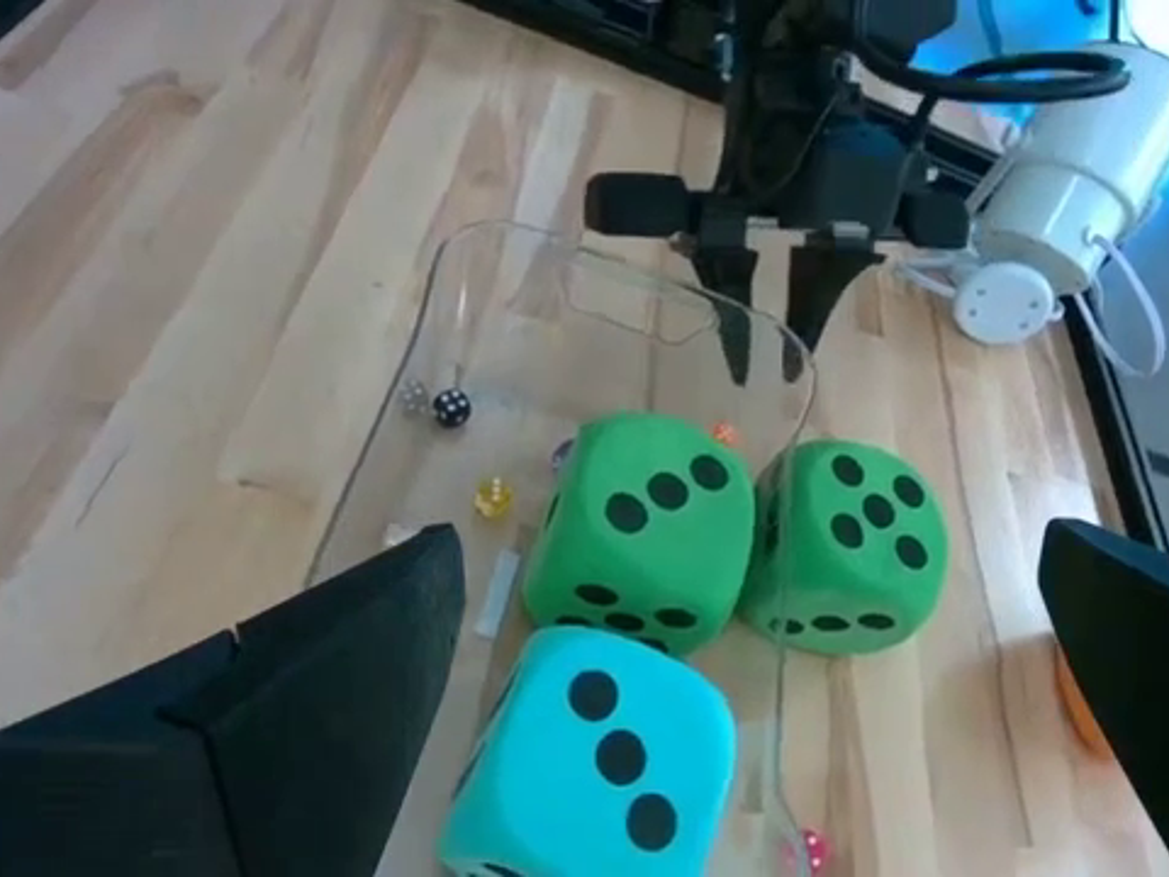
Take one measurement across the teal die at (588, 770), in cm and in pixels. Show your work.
True size ≈ 8.1 cm
Edges: (481, 738), (721, 811)
Size in pixels = √((721 - 481)² + (811 - 738)²) = 251 px
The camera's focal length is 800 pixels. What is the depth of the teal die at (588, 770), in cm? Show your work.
Distance = focal length · true size / size in pixels = 800 · 8.1 / 251 = 25.8 cm
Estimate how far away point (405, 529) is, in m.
0.355
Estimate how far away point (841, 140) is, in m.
0.334
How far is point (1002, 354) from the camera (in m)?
0.601
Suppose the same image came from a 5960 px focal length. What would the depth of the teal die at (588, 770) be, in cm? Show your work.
Distance = focal length · true size / size in pixels = 5960 · 8.1 / 251 = 192.3 cm
